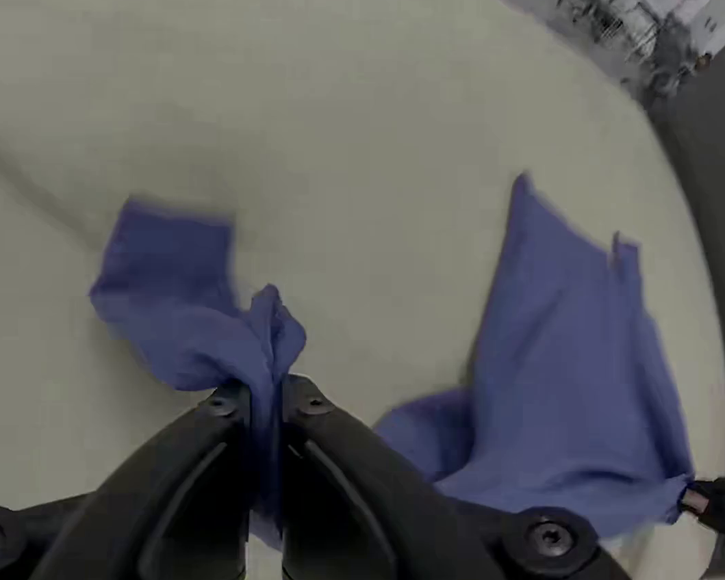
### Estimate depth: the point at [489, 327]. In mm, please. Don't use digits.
three hundred seventy-two millimetres

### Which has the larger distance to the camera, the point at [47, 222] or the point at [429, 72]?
the point at [429, 72]

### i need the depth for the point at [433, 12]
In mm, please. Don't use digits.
five hundred eighty-three millimetres

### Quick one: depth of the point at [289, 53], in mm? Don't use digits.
three hundred seventy-three millimetres

